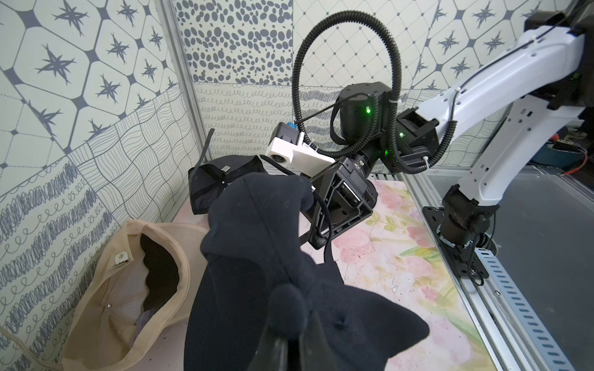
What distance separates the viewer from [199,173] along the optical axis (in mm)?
576

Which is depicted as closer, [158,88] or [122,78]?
[122,78]

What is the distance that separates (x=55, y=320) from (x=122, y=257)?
0.14 meters

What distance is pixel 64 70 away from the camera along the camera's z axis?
1.121 ft

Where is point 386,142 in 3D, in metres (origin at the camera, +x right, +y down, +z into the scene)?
(0.127, -0.049, 0.284)

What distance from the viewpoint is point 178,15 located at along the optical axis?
566 millimetres

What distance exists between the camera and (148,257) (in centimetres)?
44.4

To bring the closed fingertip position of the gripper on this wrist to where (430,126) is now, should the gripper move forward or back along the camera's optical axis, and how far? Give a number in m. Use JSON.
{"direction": "forward", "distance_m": 0.191}

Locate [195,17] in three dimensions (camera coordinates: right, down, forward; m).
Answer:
(-0.263, -0.414, 0.566)

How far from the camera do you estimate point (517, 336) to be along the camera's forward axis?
1.265 feet

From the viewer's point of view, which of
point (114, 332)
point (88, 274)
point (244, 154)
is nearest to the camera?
point (114, 332)

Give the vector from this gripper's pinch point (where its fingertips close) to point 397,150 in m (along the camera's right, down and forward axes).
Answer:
(0.144, -0.089, 0.192)

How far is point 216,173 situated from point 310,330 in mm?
605

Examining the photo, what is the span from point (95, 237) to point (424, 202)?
822 millimetres

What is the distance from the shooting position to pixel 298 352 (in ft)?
0.22

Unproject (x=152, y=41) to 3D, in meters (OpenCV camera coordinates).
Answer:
(-0.359, -0.331, 0.531)

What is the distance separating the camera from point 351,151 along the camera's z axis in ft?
0.94

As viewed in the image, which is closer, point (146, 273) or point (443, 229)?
point (146, 273)

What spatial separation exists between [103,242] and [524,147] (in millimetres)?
794

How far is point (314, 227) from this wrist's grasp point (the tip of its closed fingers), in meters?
0.12

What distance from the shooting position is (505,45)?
539 mm

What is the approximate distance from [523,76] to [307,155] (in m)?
0.30

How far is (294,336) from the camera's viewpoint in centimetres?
6.5

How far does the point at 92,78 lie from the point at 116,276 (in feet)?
1.17

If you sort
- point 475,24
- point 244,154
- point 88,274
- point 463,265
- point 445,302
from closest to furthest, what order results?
point 88,274 < point 445,302 < point 463,265 < point 475,24 < point 244,154

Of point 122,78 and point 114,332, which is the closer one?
point 114,332

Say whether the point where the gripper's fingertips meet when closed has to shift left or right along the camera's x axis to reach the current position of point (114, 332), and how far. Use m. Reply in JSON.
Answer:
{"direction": "left", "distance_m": 0.311}
